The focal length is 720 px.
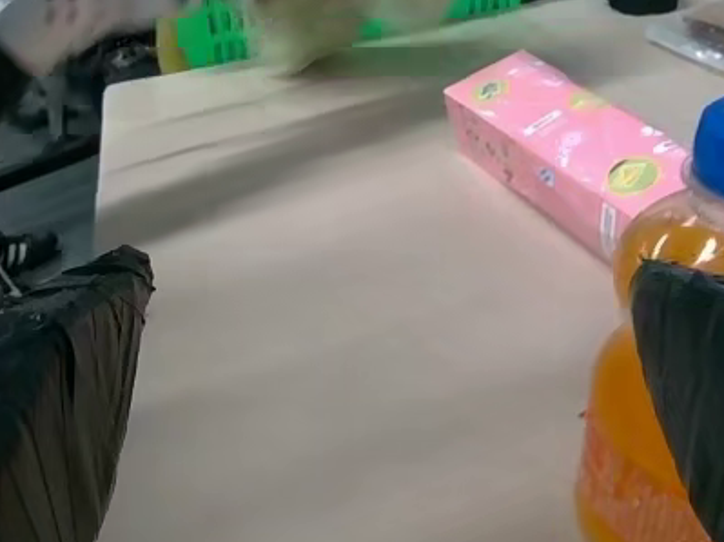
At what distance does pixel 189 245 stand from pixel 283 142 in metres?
0.12

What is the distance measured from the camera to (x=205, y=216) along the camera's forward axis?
43.5 centimetres

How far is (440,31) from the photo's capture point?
0.63 m

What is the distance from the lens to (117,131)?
21.31 inches

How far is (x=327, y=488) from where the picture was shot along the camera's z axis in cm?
27.7

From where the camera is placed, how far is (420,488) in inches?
10.78

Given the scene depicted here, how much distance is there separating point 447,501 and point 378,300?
0.12 meters

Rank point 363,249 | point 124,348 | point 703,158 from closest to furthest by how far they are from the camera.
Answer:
1. point 124,348
2. point 703,158
3. point 363,249

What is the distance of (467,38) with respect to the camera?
61.4 centimetres

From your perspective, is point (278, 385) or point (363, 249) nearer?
point (278, 385)

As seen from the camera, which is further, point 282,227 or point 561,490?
point 282,227

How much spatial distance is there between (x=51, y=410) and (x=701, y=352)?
7.3 centimetres

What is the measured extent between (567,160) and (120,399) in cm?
30.6

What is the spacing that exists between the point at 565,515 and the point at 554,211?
17.8cm

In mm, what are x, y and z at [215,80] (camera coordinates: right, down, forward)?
(-127, -165, 602)

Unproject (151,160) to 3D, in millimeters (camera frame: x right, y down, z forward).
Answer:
(-151, -79, 499)

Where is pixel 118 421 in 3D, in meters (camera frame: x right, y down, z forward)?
(-0.030, 0.019, 0.087)

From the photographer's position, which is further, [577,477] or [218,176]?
[218,176]

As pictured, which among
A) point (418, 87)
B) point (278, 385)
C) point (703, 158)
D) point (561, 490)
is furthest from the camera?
point (418, 87)

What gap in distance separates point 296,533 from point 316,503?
0.01 meters

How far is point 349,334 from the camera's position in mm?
344

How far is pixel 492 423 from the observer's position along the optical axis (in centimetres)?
29.4

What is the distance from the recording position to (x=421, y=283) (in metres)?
0.37
